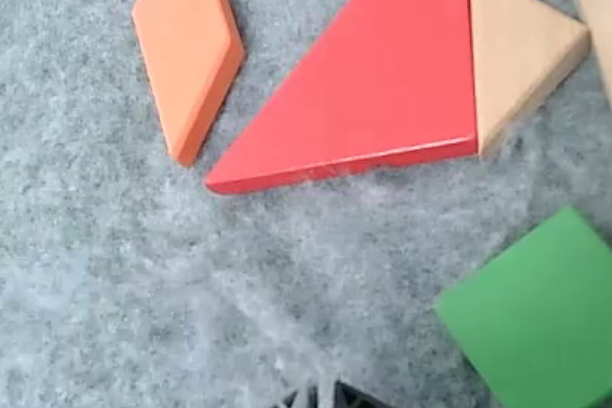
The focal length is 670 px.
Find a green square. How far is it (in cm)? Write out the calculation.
Position in the image: (561, 321)
Edges: (506, 249), (610, 396)
Size in pixels = sqrt((610 - 506)^2 + (396 - 249)^2) = 180 px
Actual size ≈ 3.4 cm
Depth = focal length * actual size / size in pixels = 670 * 3.4 / 180 = 12.7 cm
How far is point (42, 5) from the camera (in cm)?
19.2
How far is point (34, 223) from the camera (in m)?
0.185
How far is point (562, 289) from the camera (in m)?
0.127
